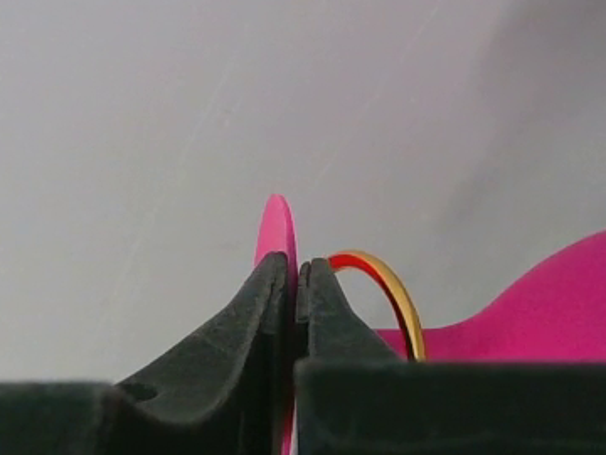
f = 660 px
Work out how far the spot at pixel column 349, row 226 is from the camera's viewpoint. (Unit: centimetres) The depth is 33 cm.
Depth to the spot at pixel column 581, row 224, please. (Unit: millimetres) I'd estimate 381 mm.
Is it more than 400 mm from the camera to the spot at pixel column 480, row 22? No
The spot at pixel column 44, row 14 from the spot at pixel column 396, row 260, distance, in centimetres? About 22 cm apart.
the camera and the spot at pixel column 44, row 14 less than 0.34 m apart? Yes
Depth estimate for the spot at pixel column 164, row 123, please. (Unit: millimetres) It's 252 mm away.
